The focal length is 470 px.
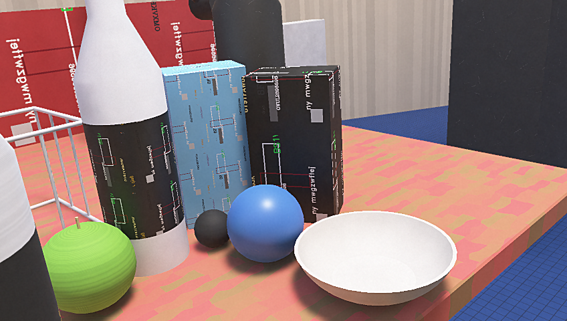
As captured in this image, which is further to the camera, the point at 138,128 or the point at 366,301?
the point at 138,128

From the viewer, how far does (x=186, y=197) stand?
517mm

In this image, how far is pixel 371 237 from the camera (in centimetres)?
45.3

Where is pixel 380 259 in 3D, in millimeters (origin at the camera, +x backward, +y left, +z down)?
(-434, -91, 93)

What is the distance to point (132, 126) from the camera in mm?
398

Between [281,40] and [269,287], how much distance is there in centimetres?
31.7

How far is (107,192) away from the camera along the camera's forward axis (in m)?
0.42

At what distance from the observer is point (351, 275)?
1.359 ft

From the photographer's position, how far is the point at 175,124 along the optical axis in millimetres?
489

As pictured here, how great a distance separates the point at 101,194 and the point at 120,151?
0.176 feet

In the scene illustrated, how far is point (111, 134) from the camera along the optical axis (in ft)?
1.30

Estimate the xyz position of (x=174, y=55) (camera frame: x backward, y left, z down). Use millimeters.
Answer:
(-1094, 257, -248)

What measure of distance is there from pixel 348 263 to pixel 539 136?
4.611ft

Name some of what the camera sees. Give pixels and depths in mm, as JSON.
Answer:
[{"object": "box", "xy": [208, 134], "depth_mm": 504}, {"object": "ball", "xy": [265, 223], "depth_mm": 413}, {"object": "bowl", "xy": [375, 256], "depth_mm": 440}]

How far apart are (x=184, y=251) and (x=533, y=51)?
56.36 inches

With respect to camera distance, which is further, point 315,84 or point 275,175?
point 275,175

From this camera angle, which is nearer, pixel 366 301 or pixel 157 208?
pixel 366 301

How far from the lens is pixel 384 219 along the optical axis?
45.5 centimetres
